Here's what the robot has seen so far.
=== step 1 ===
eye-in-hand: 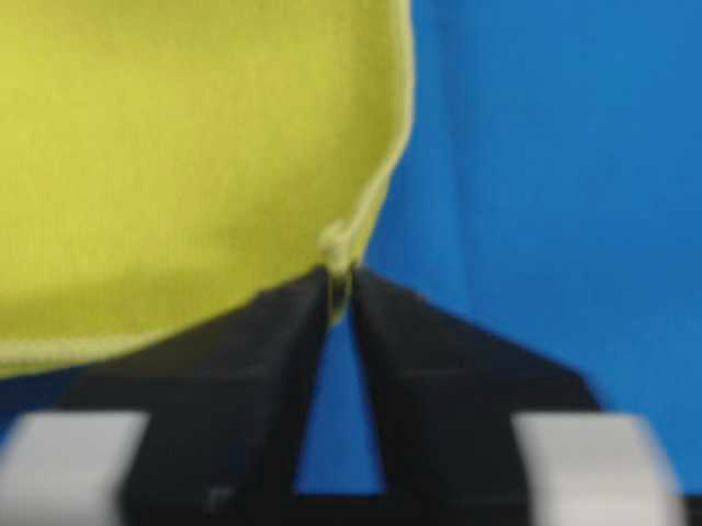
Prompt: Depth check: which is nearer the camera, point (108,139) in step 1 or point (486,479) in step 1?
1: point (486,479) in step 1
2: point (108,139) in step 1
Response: 1

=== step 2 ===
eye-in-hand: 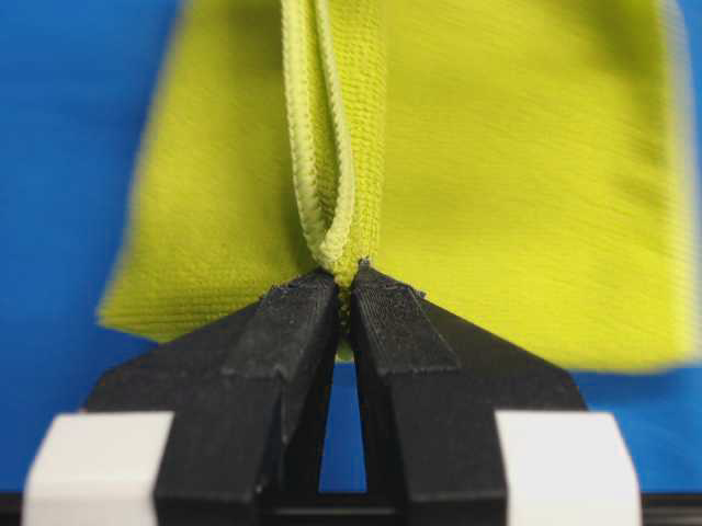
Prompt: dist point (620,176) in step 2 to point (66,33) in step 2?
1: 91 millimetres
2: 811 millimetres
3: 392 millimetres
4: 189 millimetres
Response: 4

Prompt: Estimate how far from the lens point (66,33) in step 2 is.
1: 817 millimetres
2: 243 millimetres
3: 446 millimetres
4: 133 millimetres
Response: 2

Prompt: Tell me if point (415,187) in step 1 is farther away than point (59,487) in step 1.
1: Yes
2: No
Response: 1

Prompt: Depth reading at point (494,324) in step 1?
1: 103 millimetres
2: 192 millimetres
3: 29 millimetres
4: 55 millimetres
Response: 2

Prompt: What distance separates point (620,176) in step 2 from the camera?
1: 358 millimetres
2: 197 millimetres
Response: 2

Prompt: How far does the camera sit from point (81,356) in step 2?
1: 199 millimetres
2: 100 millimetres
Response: 1

